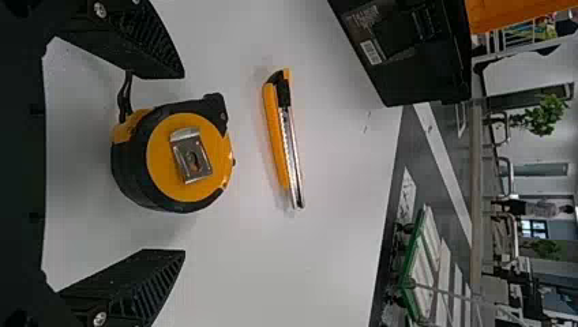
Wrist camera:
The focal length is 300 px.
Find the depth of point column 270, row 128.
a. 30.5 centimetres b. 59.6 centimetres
a. 30.5 centimetres
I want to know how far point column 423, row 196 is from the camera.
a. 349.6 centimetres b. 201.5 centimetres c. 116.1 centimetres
a. 349.6 centimetres
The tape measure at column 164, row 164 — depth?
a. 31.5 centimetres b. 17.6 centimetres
b. 17.6 centimetres
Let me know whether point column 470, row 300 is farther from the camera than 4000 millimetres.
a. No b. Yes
a. No
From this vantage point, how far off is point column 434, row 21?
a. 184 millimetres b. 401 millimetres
b. 401 millimetres
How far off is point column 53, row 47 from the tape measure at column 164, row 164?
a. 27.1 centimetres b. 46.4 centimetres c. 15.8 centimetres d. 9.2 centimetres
d. 9.2 centimetres
